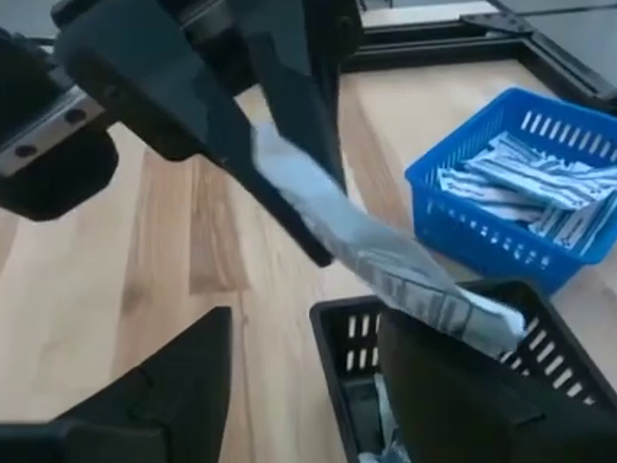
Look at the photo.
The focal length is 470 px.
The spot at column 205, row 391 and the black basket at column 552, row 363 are 19.8 cm apart.
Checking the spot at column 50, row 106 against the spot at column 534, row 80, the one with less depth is the spot at column 50, row 106.
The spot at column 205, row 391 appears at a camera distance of 7.5 cm.
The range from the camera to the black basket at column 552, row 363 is 22.3 cm.
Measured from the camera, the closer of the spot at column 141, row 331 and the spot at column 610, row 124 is the spot at column 141, row 331.
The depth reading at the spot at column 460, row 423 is 7.3 cm.
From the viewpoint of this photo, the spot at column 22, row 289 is 29.2 cm away.
